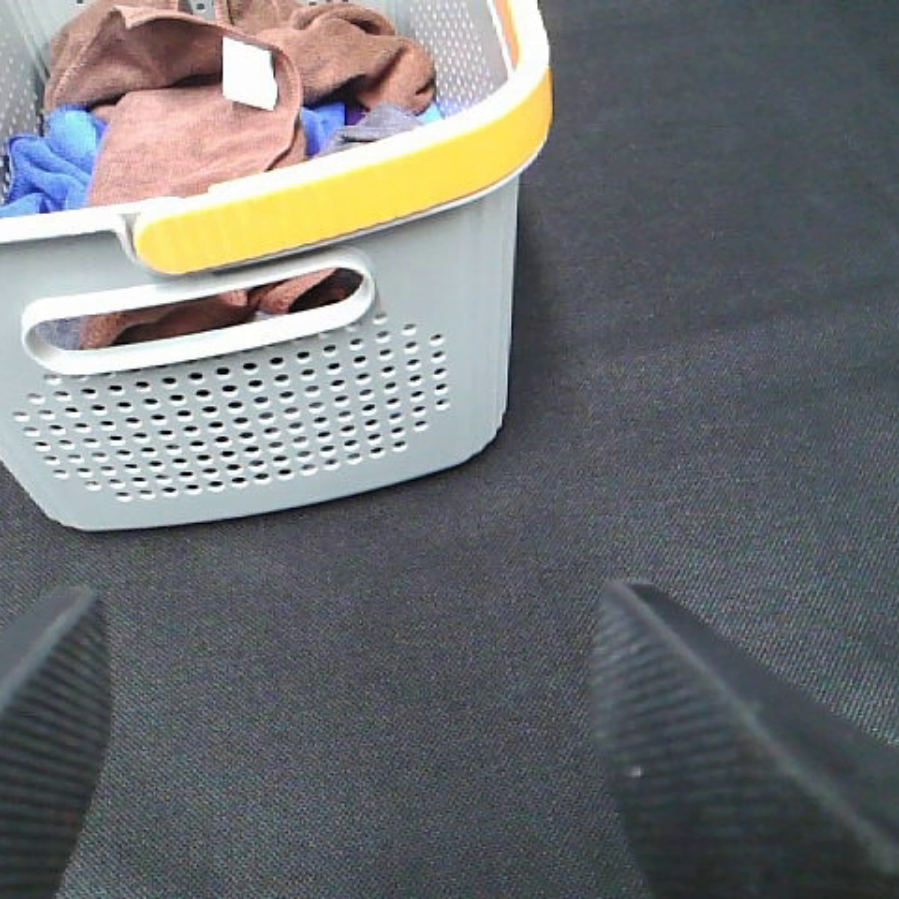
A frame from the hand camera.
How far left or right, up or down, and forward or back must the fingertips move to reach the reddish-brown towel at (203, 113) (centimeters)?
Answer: 6.8 to the left; 4.5 up; 39.4 forward
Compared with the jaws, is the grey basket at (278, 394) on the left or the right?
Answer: left
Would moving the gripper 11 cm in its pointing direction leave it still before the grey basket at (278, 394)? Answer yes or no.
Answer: yes
